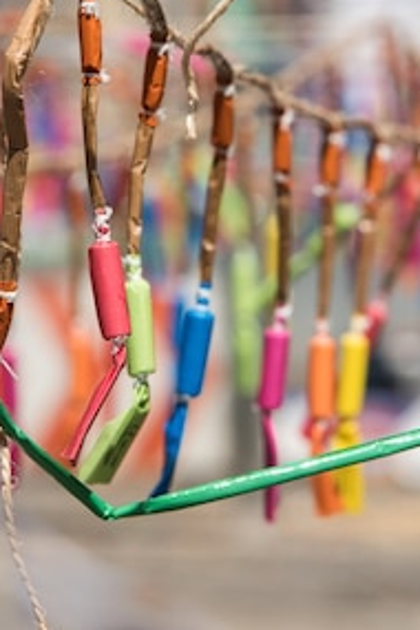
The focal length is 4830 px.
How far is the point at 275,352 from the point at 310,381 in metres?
0.27

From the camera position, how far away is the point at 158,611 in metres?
9.37

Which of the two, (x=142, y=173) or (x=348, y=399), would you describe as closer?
(x=142, y=173)

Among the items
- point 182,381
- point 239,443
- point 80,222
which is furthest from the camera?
point 239,443

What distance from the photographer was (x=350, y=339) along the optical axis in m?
6.35

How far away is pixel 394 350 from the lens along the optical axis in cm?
2288

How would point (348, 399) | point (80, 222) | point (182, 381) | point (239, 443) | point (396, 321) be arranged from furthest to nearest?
point (396, 321) > point (239, 443) > point (80, 222) > point (348, 399) > point (182, 381)

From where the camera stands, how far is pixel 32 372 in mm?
16892

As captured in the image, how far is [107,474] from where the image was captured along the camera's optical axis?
15.6 feet

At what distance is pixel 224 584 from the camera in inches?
677

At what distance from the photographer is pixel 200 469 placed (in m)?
19.8

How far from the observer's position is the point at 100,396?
171 inches

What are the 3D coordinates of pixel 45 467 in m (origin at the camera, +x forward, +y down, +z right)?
(4.27, 0.13, -0.15)

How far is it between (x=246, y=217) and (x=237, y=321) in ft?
3.79

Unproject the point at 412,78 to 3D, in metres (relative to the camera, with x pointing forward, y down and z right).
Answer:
(9.06, -0.44, 0.38)

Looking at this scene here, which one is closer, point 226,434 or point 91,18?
point 91,18

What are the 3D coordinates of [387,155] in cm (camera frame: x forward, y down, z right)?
(771, -25, 28)

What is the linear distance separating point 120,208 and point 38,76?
13.8ft

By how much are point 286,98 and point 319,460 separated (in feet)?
5.08

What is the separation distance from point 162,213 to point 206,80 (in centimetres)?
123

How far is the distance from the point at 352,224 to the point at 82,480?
9.14 ft

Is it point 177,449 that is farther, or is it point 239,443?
point 239,443

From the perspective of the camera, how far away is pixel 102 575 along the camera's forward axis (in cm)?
826
